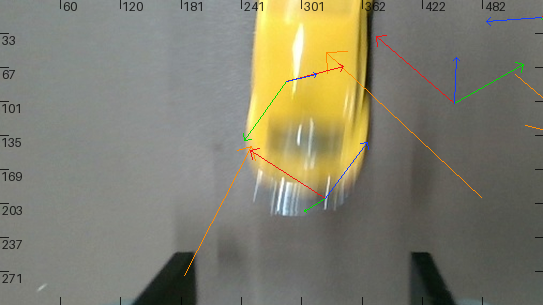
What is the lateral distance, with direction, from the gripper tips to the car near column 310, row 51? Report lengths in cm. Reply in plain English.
Approximately 0.4 centimeters to the right.
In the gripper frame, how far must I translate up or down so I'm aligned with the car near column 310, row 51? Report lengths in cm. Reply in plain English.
You need 8.3 centimeters up.
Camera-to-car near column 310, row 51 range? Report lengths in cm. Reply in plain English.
Maybe 14.1 centimeters.
